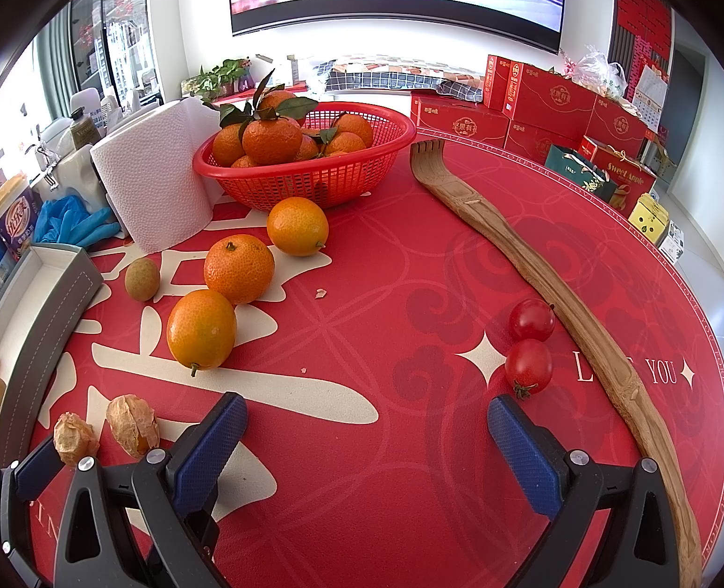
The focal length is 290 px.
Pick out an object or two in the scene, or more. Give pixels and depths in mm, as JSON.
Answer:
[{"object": "wooden back scratcher", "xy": [550, 292], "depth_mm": 142}, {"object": "longan", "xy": [141, 279], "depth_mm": 138}]

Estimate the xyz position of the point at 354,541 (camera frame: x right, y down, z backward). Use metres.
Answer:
(-0.003, 0.090, -0.077)

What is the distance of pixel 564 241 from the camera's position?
0.187 meters

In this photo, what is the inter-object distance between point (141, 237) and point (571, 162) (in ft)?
4.192

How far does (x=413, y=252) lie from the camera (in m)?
0.172

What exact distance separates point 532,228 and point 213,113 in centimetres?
27.7

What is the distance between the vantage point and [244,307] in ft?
0.480

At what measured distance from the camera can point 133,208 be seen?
0.148m

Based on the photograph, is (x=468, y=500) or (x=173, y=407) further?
(x=173, y=407)

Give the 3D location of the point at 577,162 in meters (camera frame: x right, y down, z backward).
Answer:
(0.838, -0.535, -0.812)

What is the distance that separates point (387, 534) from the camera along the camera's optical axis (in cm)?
7.9

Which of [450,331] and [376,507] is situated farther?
[450,331]

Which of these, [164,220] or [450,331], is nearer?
[450,331]

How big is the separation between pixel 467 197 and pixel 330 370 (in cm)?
16.0

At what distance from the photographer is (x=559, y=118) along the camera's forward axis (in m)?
0.875

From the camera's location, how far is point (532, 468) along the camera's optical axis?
0.063 metres

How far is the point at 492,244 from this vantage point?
0.179 metres

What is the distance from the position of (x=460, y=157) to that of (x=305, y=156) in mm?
173
